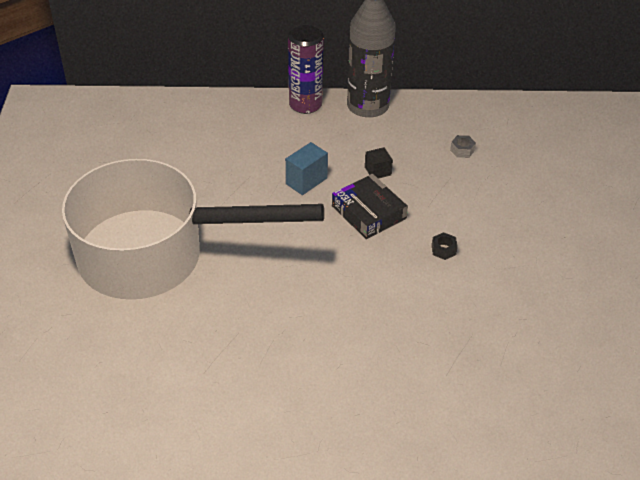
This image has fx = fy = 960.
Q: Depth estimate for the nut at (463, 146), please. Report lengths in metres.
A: 1.46 meters
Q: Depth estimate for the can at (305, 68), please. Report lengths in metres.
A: 1.44 meters
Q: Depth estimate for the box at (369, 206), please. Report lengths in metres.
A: 1.33 meters
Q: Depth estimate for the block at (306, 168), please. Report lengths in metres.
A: 1.35 meters
